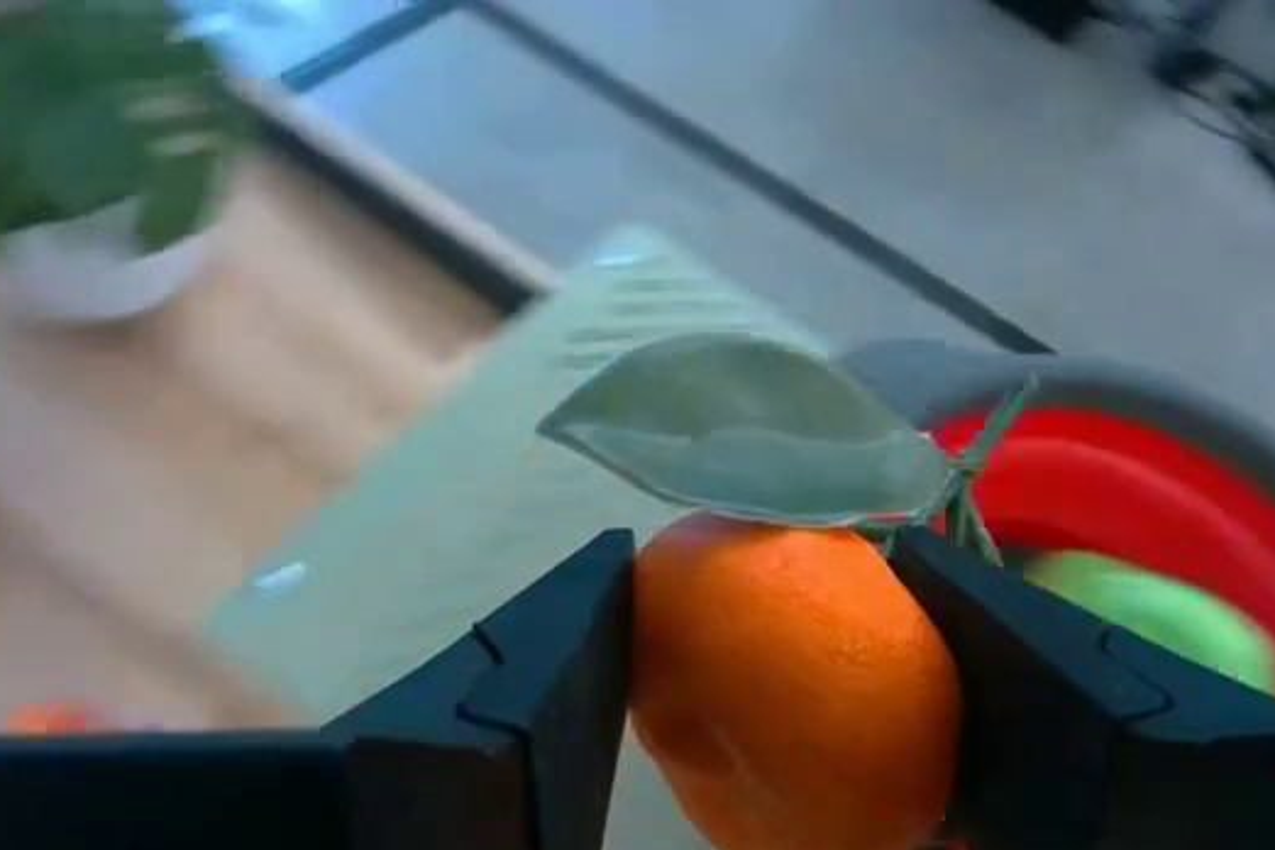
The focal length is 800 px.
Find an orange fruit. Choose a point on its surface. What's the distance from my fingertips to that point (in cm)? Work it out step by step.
Where the fingertips would meet: pixel (785, 571), depth ≈ 10.9 cm
Orange fruit: pixel (795, 687), depth ≈ 8.2 cm
Forward = object depth - fingertip depth = 8.2 - 10.9 = -2.7 cm
Right of the fingertips ≈ -0.2 cm
Down from the fingertips ≈ 0.7 cm
Distance = sqrt(forward^2 + right^2 + down^2) = sqrt((-2.7)^2 + (-0.2)^2 + 0.7^2) = 2.8 cm
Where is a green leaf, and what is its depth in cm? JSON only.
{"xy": [719, 416], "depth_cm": 10.3}
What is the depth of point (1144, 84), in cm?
234.9
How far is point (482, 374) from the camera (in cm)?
28.6
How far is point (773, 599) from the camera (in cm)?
8.6
